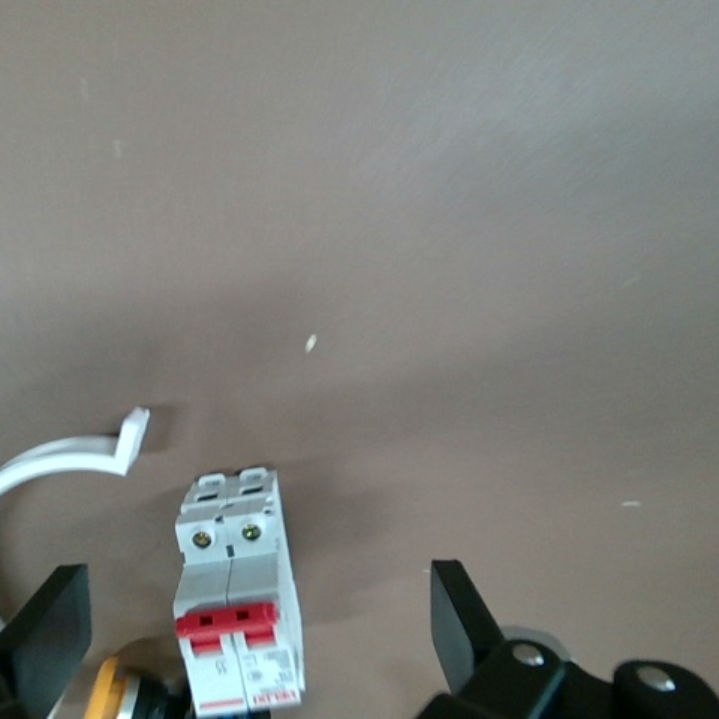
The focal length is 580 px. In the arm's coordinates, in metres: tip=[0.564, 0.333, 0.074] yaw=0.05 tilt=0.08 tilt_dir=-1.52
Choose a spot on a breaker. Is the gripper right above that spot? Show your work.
Breaker: at (238, 601)
Spot straight below the gripper: (267, 500)
Error right in the picture ≈ -0.009 m
Error up in the picture ≈ -0.022 m
Picture right, in the arm's axes = (cos(yaw), sin(yaw)) = (cos(0.05), sin(0.05)) = (0.999, 0.050)
Picture up, in the arm's axes = (-sin(yaw), cos(yaw)) = (-0.050, 0.999)
Move = error right × picture right + error up × picture up = -0.009 × (0.999, 0.050) + (-0.022) × (-0.050, 0.999) = (-0.008, -0.022) m
Target = tip + move = (0.564, 0.333) + (-0.008, -0.022) = (0.556, 0.311) m
Distance to move = √((-0.008)² + (-0.022)²) = 0.023 m
Lined up (within 0.02 m)? 0.023 ≥ 0.02, so no
